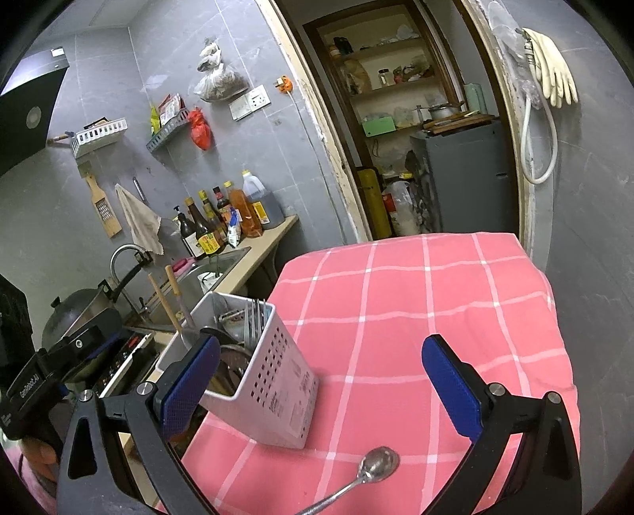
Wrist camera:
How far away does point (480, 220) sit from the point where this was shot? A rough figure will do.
Around 107 cm.

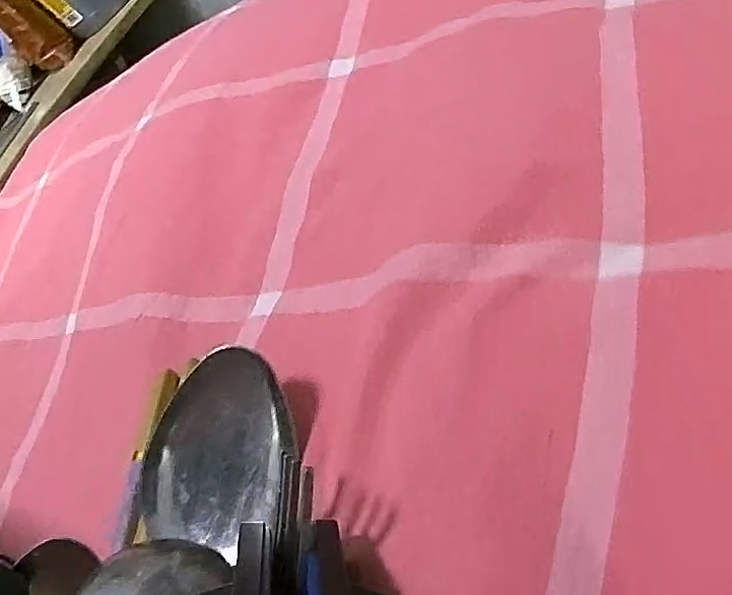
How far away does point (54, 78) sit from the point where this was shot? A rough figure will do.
Around 72 cm.

